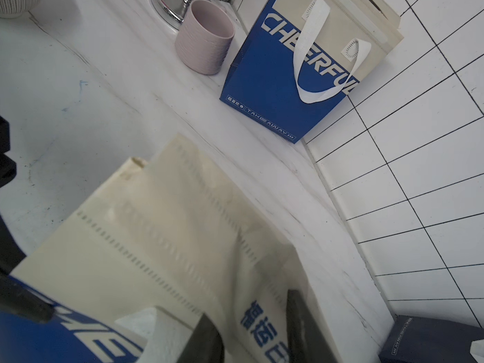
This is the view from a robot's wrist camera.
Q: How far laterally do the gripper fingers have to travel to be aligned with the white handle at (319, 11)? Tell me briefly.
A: 90 mm right.
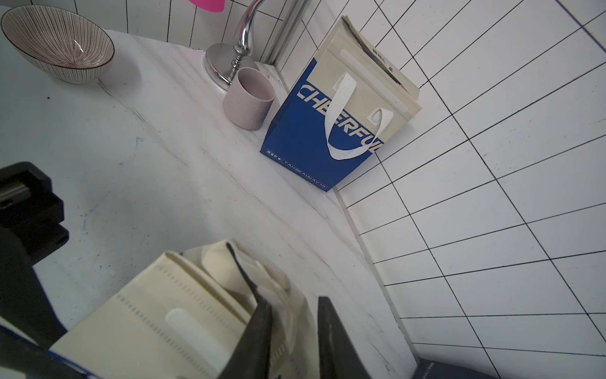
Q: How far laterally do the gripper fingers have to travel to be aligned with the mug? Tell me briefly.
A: 98 mm left.
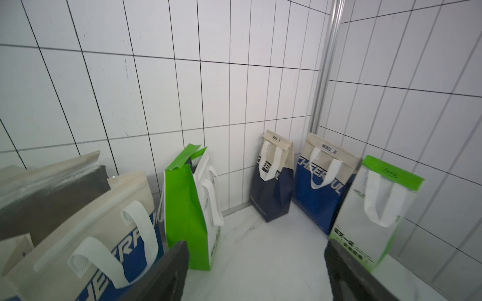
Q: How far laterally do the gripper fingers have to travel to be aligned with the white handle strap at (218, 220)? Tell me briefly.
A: 69 mm left.
